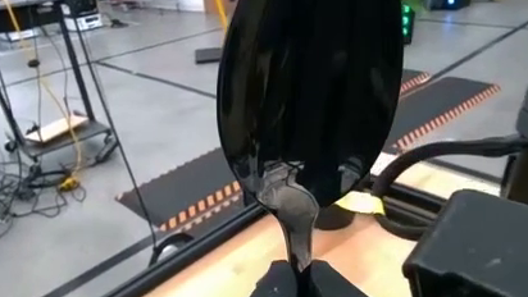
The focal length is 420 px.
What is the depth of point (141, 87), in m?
3.99
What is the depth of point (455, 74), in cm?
337.6
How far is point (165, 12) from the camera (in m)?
6.61
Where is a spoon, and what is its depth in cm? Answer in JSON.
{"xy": [310, 73], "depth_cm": 11.1}
